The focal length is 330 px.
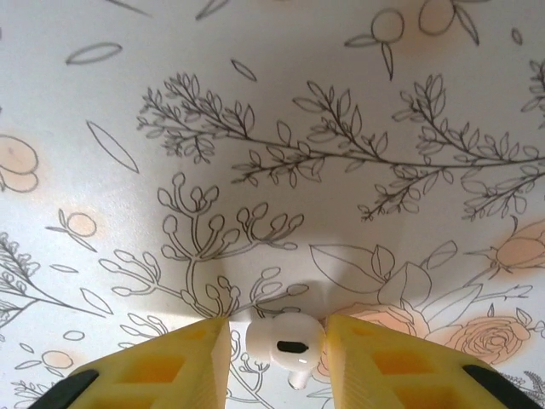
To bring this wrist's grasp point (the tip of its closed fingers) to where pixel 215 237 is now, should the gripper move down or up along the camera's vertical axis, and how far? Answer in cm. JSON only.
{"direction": "up", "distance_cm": 2.7}

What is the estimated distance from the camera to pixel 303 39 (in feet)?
0.205

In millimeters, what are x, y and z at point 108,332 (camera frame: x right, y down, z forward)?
(-50, 39, 99)

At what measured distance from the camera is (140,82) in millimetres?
65

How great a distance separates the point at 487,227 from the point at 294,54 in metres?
0.066

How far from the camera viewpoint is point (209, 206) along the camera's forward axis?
79 millimetres

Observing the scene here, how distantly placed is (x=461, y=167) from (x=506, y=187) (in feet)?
0.046

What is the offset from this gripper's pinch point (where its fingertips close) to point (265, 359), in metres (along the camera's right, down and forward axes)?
(-0.004, 0.012, 0.008)

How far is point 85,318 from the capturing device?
9.6 centimetres

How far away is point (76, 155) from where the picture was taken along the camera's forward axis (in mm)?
72

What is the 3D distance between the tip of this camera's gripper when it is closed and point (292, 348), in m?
0.008

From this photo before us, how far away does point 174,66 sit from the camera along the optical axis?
0.064 metres

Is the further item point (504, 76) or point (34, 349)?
point (34, 349)

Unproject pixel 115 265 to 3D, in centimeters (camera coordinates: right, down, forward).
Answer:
(-4.2, 1.6, 8.7)

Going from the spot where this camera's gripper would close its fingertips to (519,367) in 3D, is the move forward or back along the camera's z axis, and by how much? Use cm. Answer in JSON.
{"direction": "forward", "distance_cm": 2.3}

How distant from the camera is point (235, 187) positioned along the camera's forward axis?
7.7cm

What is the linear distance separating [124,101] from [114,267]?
1.75 inches

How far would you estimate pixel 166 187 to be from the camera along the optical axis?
0.251 feet

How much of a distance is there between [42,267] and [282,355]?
0.228 feet

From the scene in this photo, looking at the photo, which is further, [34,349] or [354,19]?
[34,349]

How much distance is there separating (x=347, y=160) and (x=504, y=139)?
0.036m

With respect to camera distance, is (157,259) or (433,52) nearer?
(433,52)

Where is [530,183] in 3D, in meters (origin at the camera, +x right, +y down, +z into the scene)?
(0.062, -0.005, 0.080)

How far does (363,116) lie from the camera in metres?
0.070
